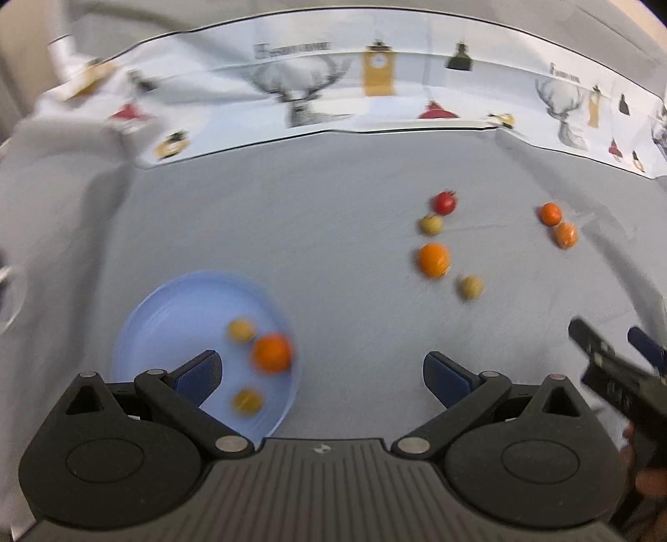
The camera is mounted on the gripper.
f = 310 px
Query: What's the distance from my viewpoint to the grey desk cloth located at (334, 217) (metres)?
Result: Close to 0.382m.
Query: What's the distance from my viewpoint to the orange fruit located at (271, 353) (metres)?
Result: Close to 0.268m.
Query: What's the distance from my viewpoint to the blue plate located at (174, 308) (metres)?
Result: Close to 0.307m.
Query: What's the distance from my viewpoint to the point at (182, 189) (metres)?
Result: Close to 0.404m.
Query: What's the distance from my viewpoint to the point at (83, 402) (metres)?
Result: Close to 0.069m.
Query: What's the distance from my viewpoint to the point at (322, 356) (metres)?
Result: Close to 0.301m.
